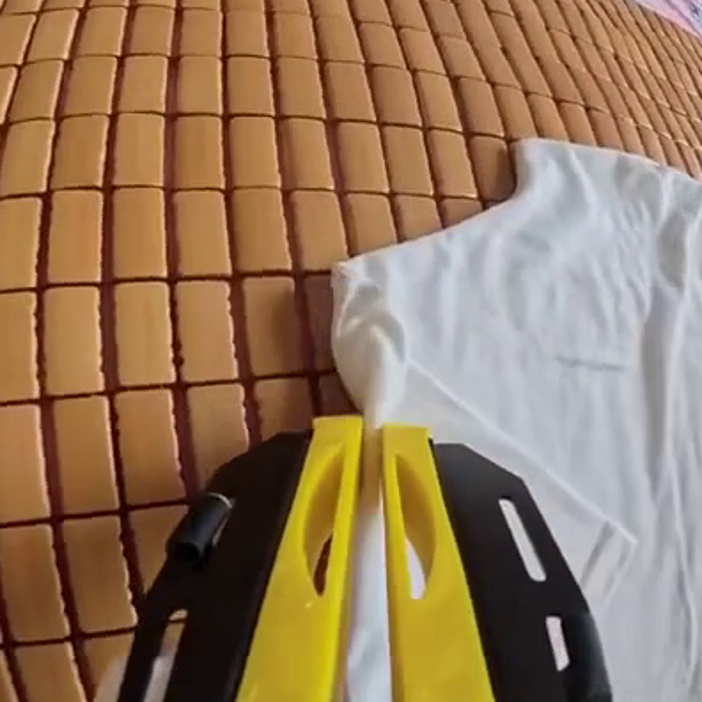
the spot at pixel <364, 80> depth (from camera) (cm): 25
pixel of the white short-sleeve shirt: <607, 383>
